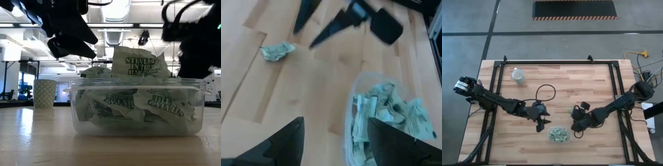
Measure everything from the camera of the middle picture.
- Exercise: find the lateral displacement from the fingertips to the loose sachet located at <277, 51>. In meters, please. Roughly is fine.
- 0.08 m to the left
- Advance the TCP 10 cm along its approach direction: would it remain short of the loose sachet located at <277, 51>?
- Yep
